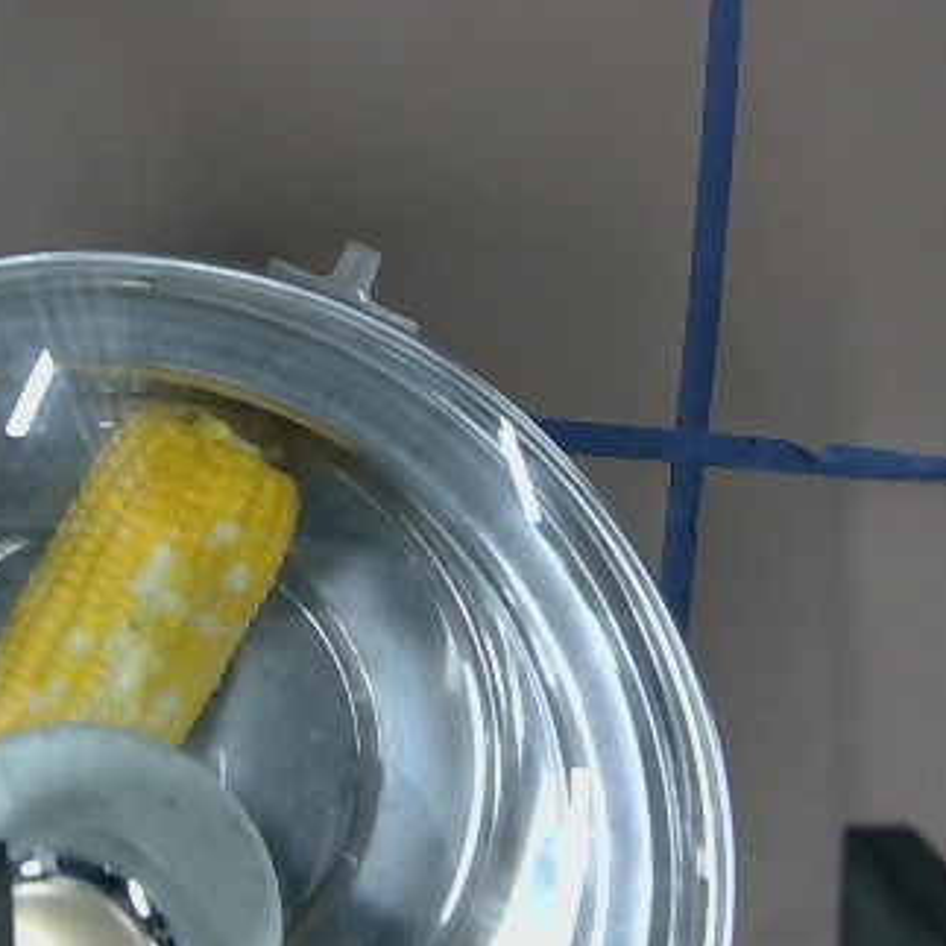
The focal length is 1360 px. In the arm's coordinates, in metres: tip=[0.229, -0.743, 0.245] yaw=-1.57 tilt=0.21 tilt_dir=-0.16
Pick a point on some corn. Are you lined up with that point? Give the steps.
Corn: at (150, 581)
Going straight down, the gripper lands at: (340, 658)
Offset right in the image ≈ -0.045 m
Offset up in the image ≈ 0.025 m
Image right, in the arm's axes = (cos(yaw), sin(yaw)) = (cos(-1.57), sin(-1.57)) = (0.001, -1.000)
Image up, in the arm's axes = (-sin(yaw), cos(yaw)) = (1.000, 0.001)
Move = offset right × image right + offset up × image up = -0.045 × (0.001, -1.000) + 0.025 × (1.000, 0.001) = (0.025, 0.045) m
New position = tip + move = (0.229, -0.743) + (0.025, 0.045) = (0.254, -0.698) m
Distance to move = √(0.025² + 0.045²) = 0.051 m
Lined up (within 0.02 m)? 0.051 ≥ 0.02, so no
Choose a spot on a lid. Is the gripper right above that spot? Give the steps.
Lid: at (458, 727)
Going straight down, the gripper lands at: (340, 658)
Offset right in the image ≈ 0.030 m
Offset up in the image ≈ -0.018 m
Image right, in the arm's axes = (cos(yaw), sin(yaw)) = (cos(-1.57), sin(-1.57)) = (0.001, -1.000)
Image up, in the arm's axes = (-sin(yaw), cos(yaw)) = (1.000, 0.001)
Move = offset right × image right + offset up × image up = 0.030 × (0.001, -1.000) + (-0.018) × (1.000, 0.001) = (-0.018, -0.030) m
New position = tip + move = (0.229, -0.743) + (-0.018, -0.030) = (0.211, -0.773) m
Distance to move = √((-0.018)² + (-0.030)²) = 0.035 m
Lined up (within 0.02 m)? 0.035 ≥ 0.02, so no
